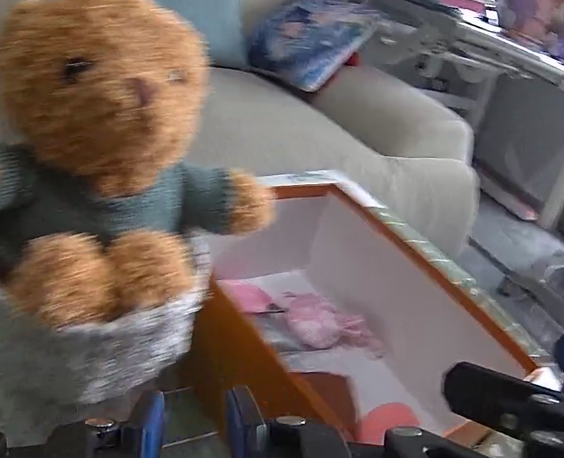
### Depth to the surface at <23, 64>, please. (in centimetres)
23.0 centimeters

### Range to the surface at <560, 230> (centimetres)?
213.9 centimeters

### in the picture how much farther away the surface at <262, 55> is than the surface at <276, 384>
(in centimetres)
98.8 centimeters

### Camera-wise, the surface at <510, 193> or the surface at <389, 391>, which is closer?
the surface at <389, 391>

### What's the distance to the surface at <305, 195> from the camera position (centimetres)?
54.2 centimeters

